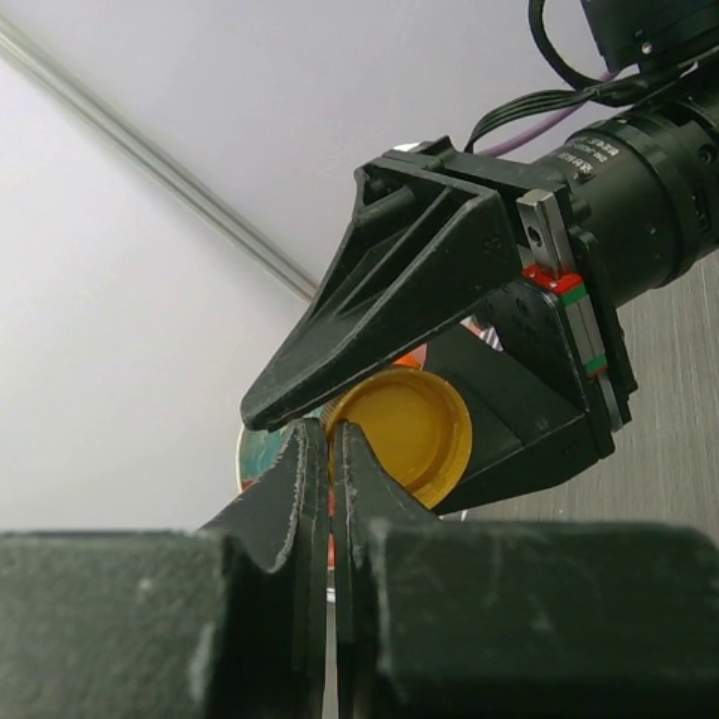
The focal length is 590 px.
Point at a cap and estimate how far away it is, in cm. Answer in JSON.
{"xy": [412, 418], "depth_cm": 15.2}
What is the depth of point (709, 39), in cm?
17.4
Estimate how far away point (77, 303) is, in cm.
76.0
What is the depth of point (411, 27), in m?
0.65
